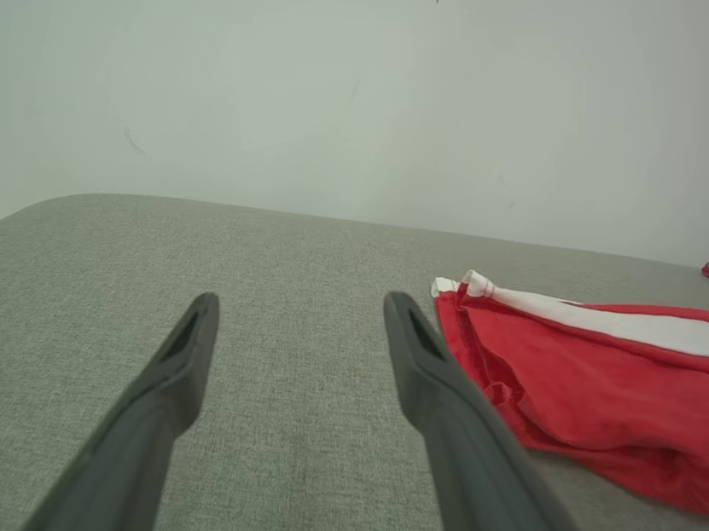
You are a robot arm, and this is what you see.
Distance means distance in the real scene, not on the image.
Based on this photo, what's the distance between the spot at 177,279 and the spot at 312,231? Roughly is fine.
~15 centimeters

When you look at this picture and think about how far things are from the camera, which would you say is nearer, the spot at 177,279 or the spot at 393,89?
The spot at 177,279

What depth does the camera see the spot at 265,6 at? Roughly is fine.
~47 centimeters

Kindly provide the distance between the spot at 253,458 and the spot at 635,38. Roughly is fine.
~63 centimeters

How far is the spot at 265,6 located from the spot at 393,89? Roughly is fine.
~18 centimeters

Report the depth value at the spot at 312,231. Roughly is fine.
~40 centimeters

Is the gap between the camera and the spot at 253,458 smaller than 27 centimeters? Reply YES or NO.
YES

